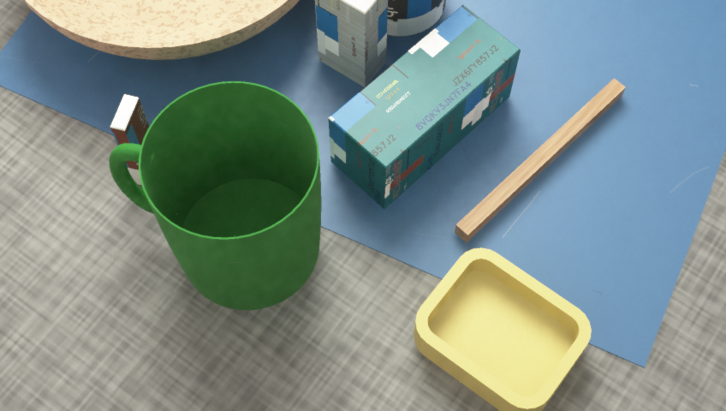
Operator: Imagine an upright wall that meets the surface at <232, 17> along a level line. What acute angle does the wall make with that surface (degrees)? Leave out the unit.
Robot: 63
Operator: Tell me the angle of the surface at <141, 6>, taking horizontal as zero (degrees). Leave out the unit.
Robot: 0
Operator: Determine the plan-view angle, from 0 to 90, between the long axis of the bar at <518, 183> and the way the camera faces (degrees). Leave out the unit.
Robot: 46
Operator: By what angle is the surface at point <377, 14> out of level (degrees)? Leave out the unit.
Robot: 90
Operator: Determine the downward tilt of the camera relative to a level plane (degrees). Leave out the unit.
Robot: 64
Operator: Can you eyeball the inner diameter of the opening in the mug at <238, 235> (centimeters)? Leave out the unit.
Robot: 9.5
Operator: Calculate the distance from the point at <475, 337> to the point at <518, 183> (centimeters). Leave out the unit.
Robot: 10.7
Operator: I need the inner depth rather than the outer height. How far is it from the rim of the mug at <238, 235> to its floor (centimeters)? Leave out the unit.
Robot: 10.7
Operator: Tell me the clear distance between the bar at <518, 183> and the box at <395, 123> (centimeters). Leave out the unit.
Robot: 4.3
